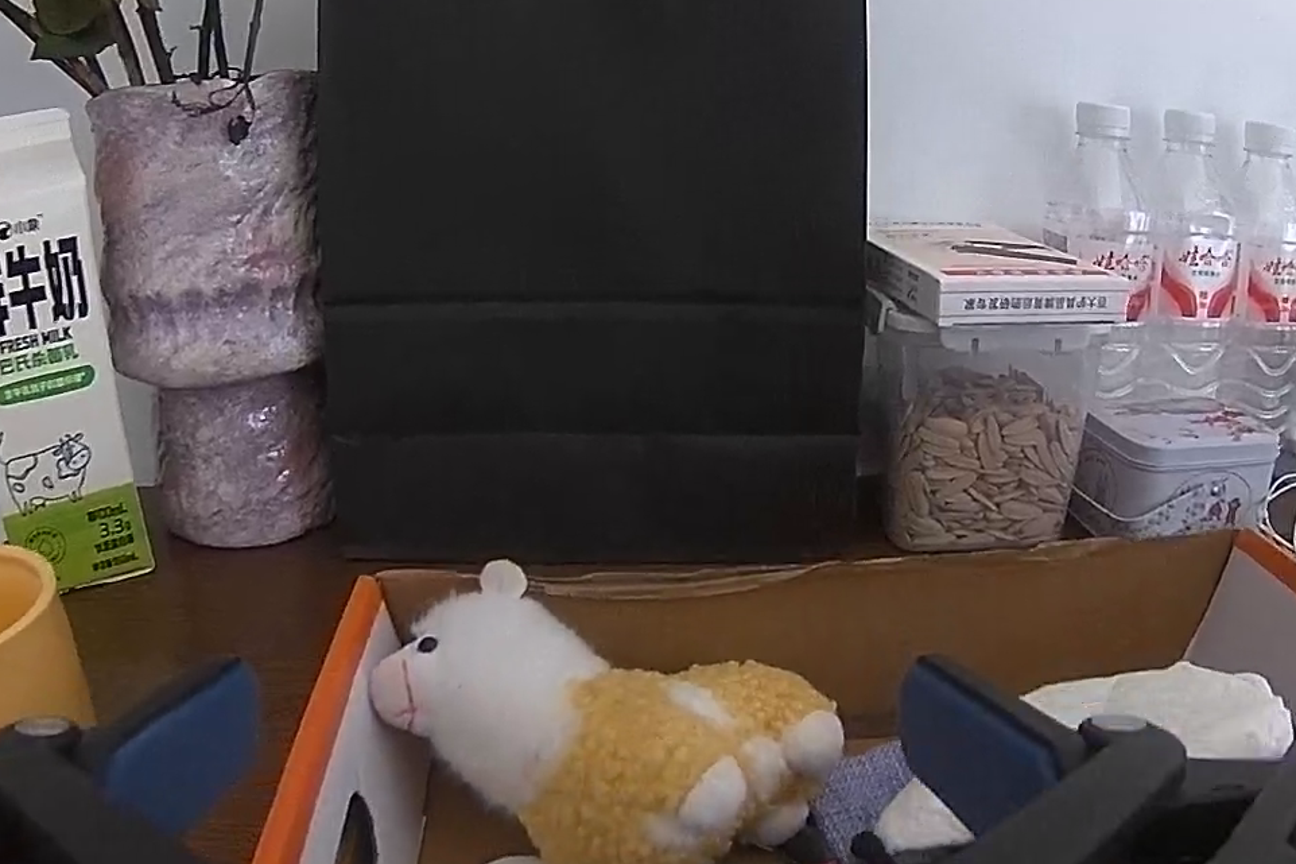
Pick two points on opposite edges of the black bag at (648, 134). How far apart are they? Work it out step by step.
Actual size ≈ 24.8 cm
Endpoints: (318, 134), (865, 134)
Apparent size = 865 − 318 = 547 px
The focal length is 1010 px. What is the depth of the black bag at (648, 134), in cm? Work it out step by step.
Depth = focal length × actual size ÷ apparent size = 1010 × 24.8 ÷ 547 = 45.8 cm
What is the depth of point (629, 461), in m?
0.476
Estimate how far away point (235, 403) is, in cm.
48.4
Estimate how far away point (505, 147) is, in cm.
44.2
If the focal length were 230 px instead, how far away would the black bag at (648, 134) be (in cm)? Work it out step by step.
Depth = focal length × actual size ÷ apparent size = 230 × 24.8 ÷ 547 = 10.4 cm
